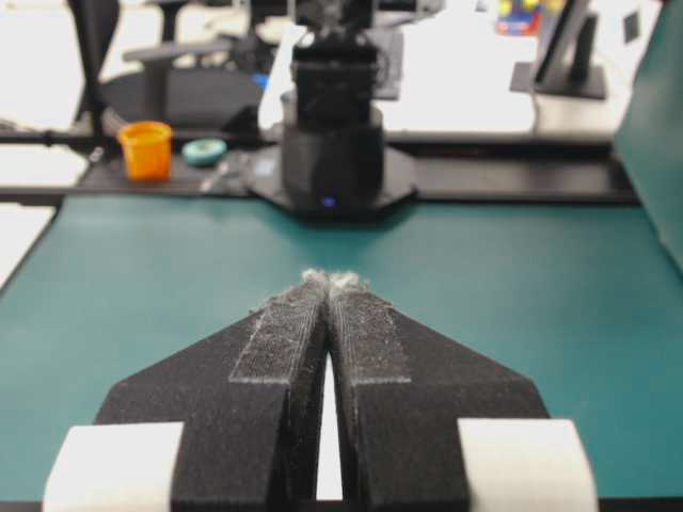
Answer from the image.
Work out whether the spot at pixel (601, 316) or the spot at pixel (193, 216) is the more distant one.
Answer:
spot at pixel (193, 216)
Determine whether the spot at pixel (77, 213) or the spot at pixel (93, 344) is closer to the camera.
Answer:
spot at pixel (93, 344)
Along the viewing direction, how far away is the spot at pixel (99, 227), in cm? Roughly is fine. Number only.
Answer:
77
